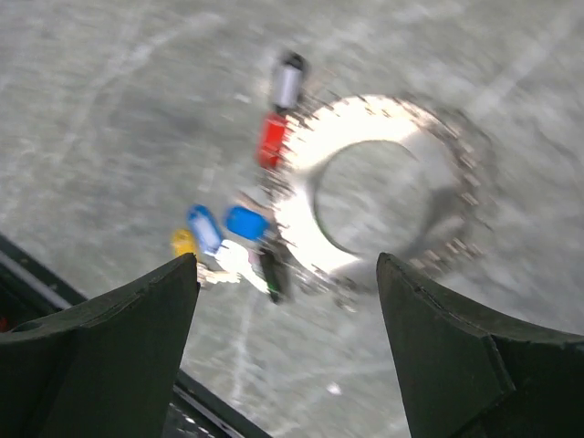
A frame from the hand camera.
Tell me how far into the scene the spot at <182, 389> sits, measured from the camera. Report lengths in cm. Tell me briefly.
Its depth is about 34.3 centimetres.
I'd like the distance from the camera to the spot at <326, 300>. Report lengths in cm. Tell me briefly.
Roughly 27.8 centimetres.
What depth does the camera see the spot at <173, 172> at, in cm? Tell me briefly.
32.8 centimetres.
